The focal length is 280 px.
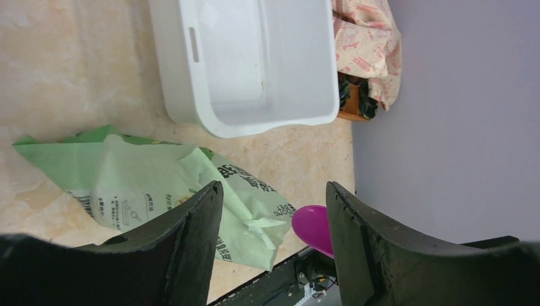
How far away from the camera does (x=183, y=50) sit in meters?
0.302

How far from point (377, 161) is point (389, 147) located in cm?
6.2

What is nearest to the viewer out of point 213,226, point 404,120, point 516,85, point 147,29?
point 213,226

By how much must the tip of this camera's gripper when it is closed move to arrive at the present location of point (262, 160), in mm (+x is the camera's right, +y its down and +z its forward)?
(-27, -4, 440)

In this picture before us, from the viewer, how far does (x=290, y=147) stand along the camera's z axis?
0.656 meters

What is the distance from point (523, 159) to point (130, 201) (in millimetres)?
860

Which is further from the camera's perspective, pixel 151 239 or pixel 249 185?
pixel 249 185

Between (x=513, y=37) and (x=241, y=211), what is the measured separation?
2.647ft

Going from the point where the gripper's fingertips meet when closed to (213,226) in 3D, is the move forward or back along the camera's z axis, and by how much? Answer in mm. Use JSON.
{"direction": "back", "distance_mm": 26}

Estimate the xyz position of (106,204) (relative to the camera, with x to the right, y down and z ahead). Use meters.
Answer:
(-0.166, 0.051, 0.268)

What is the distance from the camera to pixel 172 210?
0.102 metres

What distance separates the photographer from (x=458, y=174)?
0.766m

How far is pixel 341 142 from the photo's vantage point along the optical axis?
2.739ft

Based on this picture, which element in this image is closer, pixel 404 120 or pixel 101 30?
pixel 101 30

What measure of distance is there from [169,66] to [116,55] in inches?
2.94

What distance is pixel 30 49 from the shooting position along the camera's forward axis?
0.314 metres

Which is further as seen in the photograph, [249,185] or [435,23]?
[435,23]

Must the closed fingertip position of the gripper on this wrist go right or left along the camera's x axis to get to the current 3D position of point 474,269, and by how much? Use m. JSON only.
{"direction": "right", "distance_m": 0.032}

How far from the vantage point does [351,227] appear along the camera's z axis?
0.330 feet

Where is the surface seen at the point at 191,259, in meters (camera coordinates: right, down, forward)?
(-0.028, 0.036, 0.094)

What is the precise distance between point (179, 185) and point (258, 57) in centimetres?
41.0

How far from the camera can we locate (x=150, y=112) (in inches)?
16.36

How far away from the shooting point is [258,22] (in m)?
0.577

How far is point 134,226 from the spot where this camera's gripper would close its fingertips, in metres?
0.188

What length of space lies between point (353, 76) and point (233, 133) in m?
0.511

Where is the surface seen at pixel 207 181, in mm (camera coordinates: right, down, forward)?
(-54, 23, 223)

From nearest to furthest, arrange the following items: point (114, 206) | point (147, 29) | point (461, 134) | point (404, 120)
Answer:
point (114, 206) → point (147, 29) → point (461, 134) → point (404, 120)
